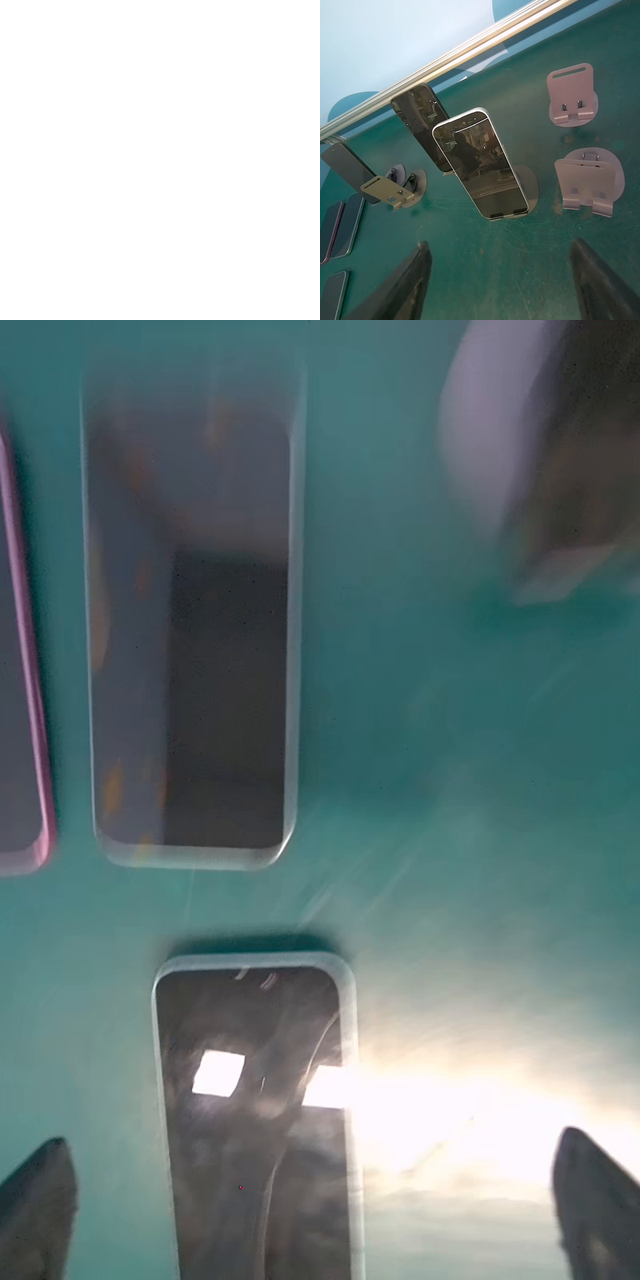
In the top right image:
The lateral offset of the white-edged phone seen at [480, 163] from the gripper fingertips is 1.8 centimetres left.
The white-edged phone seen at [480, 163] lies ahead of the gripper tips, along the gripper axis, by 12.2 centimetres.
